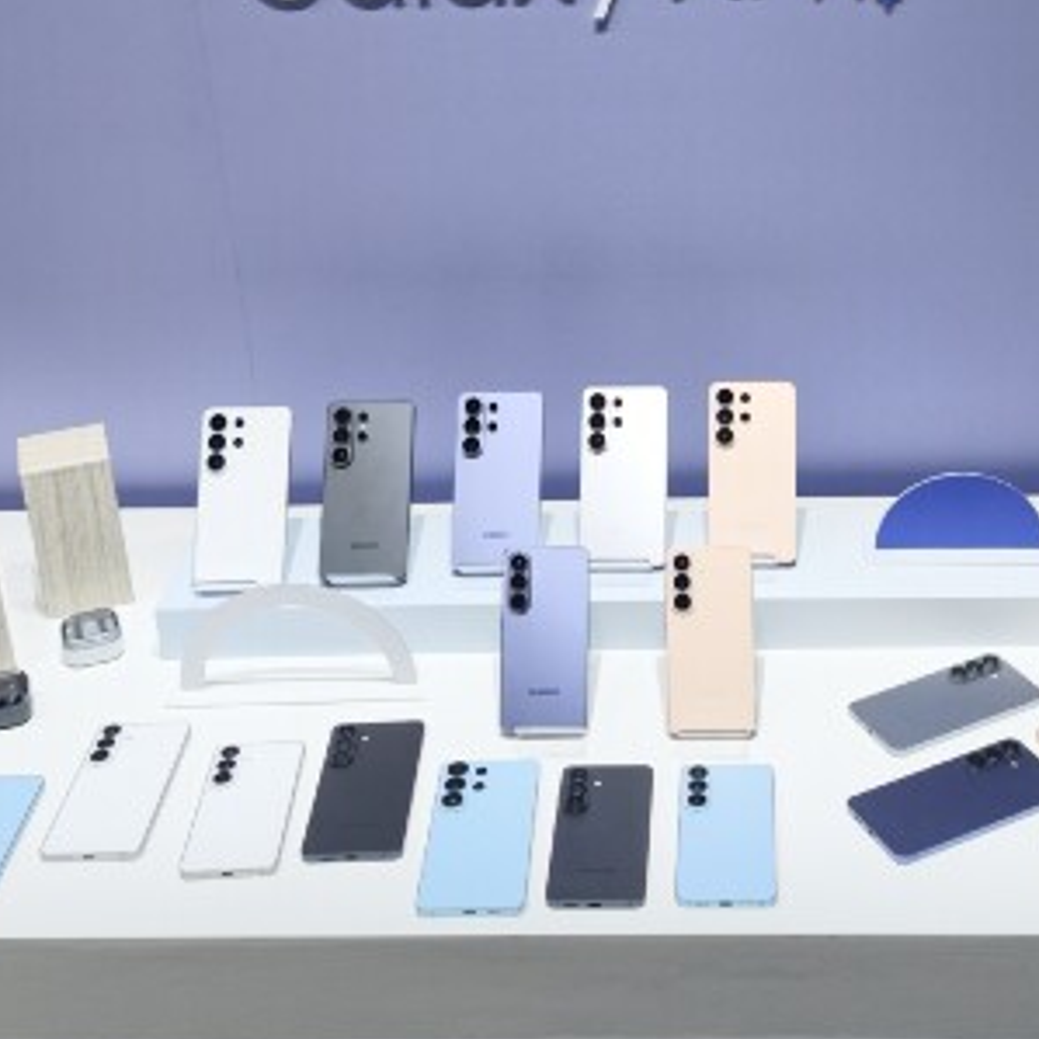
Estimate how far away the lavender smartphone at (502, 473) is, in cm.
158.0
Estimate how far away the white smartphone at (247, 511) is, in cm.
156.6
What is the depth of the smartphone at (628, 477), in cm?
158.1
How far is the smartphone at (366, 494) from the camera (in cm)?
157.0
